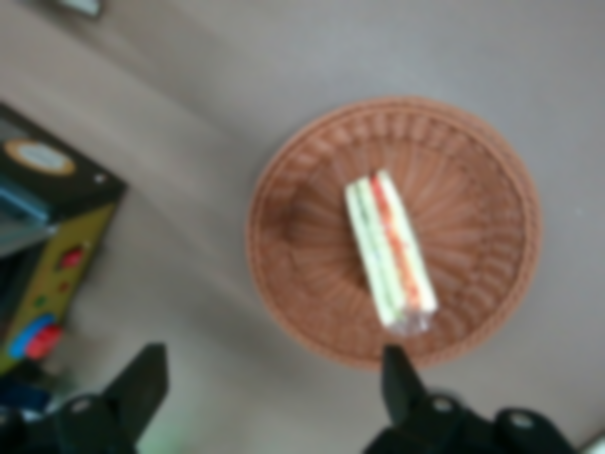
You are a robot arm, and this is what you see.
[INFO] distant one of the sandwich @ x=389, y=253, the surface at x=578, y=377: The surface at x=578, y=377
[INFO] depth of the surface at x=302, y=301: 43.2 cm
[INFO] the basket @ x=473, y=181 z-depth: 38.7 cm
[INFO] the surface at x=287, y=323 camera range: 40.8 cm
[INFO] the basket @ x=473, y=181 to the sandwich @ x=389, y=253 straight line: 13.7 cm
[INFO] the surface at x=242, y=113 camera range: 39.8 cm
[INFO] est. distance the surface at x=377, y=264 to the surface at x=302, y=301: 13.0 cm
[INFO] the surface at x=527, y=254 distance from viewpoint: 35.7 cm
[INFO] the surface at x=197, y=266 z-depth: 45.9 cm
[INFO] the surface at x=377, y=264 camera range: 33.5 cm
